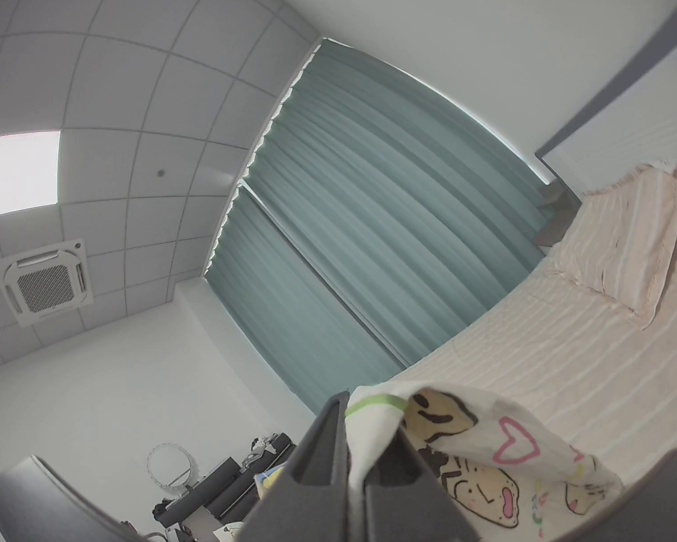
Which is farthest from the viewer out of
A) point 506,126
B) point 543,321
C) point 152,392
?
point 152,392

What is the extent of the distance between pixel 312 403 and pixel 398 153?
2844mm

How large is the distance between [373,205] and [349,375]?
166.9cm

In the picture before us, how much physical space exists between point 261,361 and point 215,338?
0.66 meters

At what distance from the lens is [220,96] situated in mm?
1528

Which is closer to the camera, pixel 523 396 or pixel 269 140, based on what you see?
pixel 523 396

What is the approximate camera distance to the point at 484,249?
4.748ft

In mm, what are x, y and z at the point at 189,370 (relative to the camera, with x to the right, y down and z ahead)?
(-1892, 1239, 2490)

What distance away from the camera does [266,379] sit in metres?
2.66

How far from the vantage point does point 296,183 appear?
207.0cm

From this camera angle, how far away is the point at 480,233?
1.44 m

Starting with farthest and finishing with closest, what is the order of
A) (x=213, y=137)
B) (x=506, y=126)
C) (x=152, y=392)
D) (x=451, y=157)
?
(x=152, y=392), (x=213, y=137), (x=451, y=157), (x=506, y=126)

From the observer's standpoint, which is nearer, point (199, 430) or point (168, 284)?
point (199, 430)

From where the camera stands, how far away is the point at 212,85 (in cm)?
140.3

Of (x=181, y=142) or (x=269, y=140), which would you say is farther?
(x=269, y=140)

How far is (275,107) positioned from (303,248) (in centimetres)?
146.1

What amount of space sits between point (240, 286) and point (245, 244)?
0.56 meters

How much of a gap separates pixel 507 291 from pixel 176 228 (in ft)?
10.36

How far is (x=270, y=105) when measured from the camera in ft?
6.41

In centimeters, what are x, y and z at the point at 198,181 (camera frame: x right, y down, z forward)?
(-140.3, -89.5, 202.4)

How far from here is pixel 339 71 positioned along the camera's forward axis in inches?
64.22

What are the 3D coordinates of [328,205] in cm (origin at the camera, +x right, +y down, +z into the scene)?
(-9.1, -56.3, 196.1)

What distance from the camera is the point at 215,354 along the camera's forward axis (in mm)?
2631
